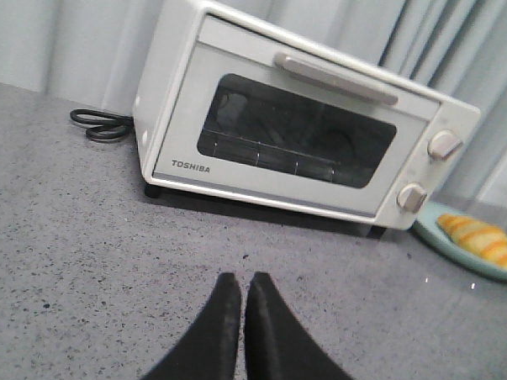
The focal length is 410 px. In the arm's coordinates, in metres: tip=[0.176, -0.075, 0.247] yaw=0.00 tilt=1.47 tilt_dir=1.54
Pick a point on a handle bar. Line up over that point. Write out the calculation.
Handle bar: pixel (334, 77)
Spot straight below the gripper: below the picture
Gap right in the picture ≈ 0.079 m
Gap up in the picture ≈ 0.301 m
Picture right, in the arm's axes = (cos(yaw), sin(yaw)) = (cos(0.00), sin(0.00)) = (1.000, 0.000)
Picture up, in the arm's axes = (-sin(yaw), cos(yaw)) = (0.000, 1.000)
Move = gap right * picture right + gap up * picture up = 0.079 * (1.000, 0.000) + 0.301 * (0.000, 1.000) = (0.079, 0.301) m
Target = tip + move = (0.176, -0.075) + (0.079, 0.301) = (0.255, 0.226) m
Distance to move = sqrt(0.079^2 + 0.301^2) = 0.311 m
Already lined up (within 0.02 m)? 0.311 >= 0.02, so no
